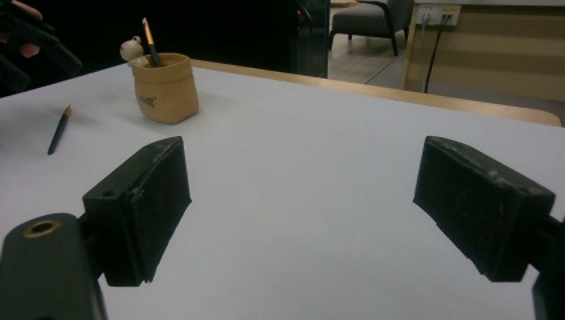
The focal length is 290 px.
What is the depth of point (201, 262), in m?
0.204
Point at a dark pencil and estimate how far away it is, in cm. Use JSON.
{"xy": [67, 111], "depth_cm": 43.0}
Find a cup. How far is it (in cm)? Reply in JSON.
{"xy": [165, 87], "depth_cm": 36.2}
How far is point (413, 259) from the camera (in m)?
0.195
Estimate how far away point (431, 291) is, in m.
0.176
